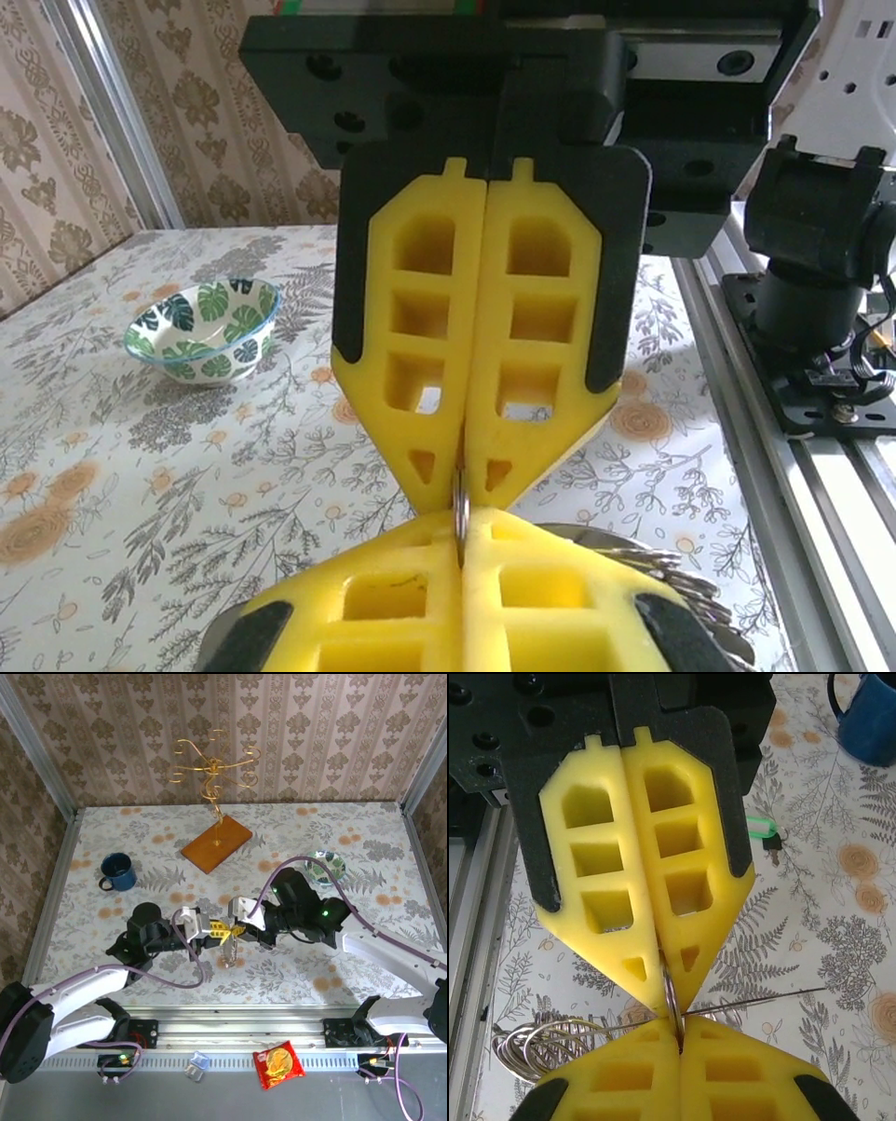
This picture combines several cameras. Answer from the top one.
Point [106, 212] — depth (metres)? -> around 0.738 metres
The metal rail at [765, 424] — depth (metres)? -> around 0.355 metres
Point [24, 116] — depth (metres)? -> around 0.625 metres
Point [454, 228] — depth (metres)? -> around 0.095 metres
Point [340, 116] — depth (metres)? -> around 0.114 metres
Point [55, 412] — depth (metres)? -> around 0.444 metres
